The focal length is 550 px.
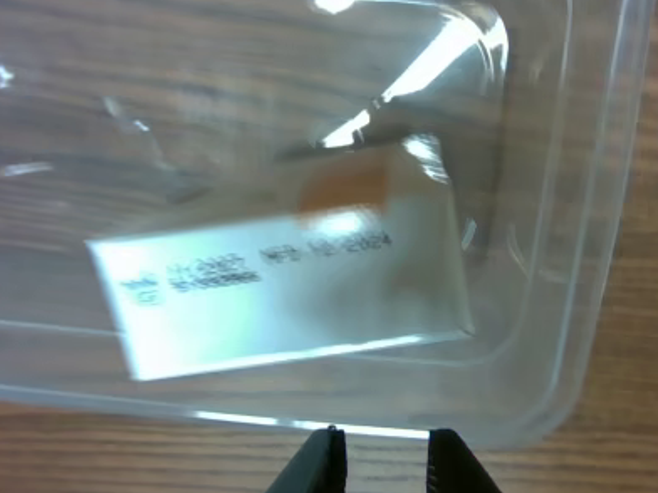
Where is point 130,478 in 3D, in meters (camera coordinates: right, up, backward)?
(-0.099, -0.117, -0.279)

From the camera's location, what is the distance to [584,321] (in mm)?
223

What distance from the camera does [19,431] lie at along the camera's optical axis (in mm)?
281

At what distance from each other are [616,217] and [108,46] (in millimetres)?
215

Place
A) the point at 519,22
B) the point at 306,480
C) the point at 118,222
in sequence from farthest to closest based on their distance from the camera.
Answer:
1. the point at 118,222
2. the point at 519,22
3. the point at 306,480

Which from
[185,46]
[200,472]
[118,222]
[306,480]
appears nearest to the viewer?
[306,480]

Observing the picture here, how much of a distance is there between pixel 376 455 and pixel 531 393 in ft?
0.256

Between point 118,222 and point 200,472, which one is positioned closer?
point 118,222

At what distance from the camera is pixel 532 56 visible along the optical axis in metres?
0.202

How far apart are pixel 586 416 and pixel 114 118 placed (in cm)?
24.1

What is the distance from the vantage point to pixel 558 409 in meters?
0.235

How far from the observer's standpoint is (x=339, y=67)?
0.702ft

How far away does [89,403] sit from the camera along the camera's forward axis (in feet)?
0.887

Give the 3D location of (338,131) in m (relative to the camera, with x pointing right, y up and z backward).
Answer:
(0.004, 0.046, -0.220)

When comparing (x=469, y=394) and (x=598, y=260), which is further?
(x=469, y=394)

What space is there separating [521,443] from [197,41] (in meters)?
0.222

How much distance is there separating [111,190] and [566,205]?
19.0 centimetres

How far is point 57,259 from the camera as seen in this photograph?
0.831 ft

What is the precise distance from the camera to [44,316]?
0.859 feet

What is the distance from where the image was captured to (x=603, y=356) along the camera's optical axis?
0.226 m

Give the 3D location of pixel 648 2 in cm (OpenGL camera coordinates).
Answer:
(11.7, 9.0, -19.1)

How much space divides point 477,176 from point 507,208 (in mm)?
18

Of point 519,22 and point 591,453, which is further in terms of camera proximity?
point 591,453
